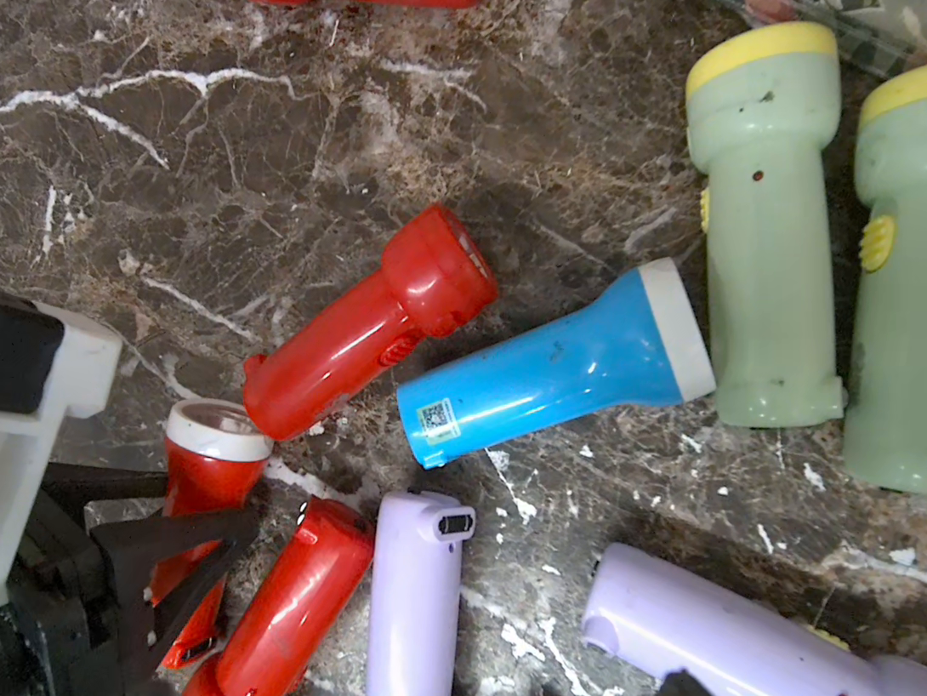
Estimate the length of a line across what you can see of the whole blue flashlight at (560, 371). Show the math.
Actual span ≈ 11.3 cm
Edges: (404, 429), (696, 322)
Span in pixels = √((696 − 404)² + (429 − 322)²) = 311 px
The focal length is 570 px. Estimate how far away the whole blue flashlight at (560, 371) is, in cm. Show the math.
Depth = focal length × actual span ÷ span in pixels = 570 × 11.3 ÷ 311 = 20.7 cm
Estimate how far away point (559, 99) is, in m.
0.248
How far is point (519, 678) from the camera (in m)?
0.242
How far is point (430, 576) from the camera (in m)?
0.224
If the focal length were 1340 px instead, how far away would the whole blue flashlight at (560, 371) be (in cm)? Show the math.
Depth = focal length × actual span ÷ span in pixels = 1340 × 11.3 ÷ 311 = 48.7 cm
